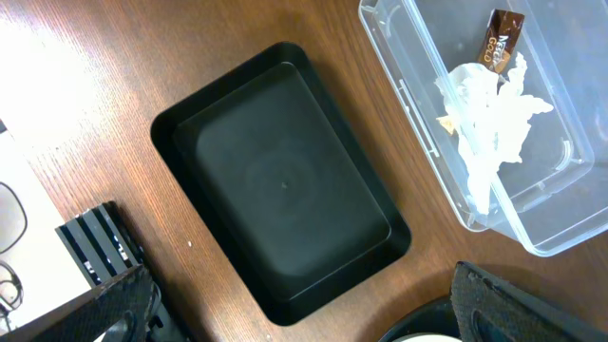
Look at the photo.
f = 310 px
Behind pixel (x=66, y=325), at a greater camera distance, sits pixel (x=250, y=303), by 312 mm.
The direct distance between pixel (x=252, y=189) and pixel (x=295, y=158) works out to 64 mm.
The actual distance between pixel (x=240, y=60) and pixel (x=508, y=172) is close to 357 mm.
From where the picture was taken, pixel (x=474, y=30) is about 375 mm away.
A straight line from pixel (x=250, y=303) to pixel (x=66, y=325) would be 338 mm long.
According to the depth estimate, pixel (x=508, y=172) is 386 mm from the camera.
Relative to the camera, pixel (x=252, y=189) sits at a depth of 365 mm.
